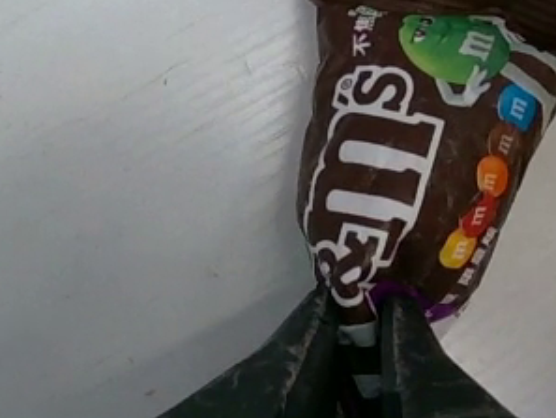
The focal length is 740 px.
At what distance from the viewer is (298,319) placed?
0.412 ft

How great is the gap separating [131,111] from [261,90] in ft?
0.088

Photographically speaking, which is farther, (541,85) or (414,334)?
(541,85)

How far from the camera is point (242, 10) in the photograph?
0.523ft

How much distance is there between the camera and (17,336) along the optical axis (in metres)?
0.156

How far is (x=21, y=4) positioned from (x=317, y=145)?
0.214 ft

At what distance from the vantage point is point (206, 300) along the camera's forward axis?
6.29 inches

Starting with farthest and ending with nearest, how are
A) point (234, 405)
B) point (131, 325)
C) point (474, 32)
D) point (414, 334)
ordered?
1. point (131, 325)
2. point (474, 32)
3. point (414, 334)
4. point (234, 405)

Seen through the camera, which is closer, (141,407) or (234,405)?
(234,405)

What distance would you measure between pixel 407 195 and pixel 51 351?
0.260 feet

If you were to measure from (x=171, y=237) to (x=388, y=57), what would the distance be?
0.059 m

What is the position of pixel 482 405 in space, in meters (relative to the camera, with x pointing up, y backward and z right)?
(-0.023, -0.085, 0.024)

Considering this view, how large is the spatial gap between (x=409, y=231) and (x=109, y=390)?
0.235 ft

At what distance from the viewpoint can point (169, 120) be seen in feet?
0.519

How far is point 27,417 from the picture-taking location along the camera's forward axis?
15.6 cm

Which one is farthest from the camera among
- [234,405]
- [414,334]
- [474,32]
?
[474,32]

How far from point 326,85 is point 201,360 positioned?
64mm

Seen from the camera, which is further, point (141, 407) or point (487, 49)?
point (141, 407)

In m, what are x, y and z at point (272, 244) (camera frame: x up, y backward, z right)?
(-0.008, -0.161, -0.001)

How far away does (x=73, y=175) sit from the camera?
156 millimetres

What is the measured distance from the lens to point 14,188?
155 mm

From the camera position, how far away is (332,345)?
13.0 centimetres

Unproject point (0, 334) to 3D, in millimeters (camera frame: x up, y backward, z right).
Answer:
(-25, -155, -55)
